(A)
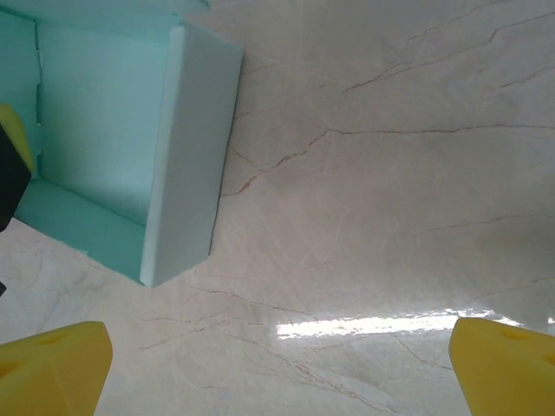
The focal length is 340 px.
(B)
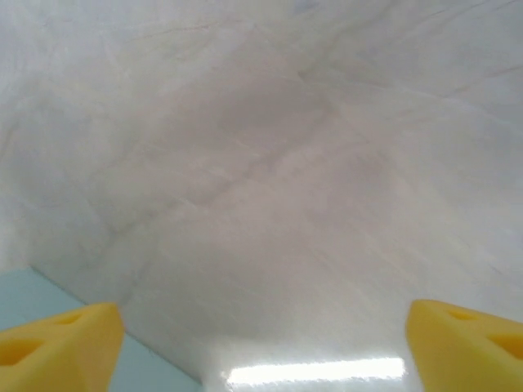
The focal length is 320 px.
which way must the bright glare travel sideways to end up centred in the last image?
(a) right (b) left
b
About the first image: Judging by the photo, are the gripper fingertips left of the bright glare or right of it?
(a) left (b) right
a
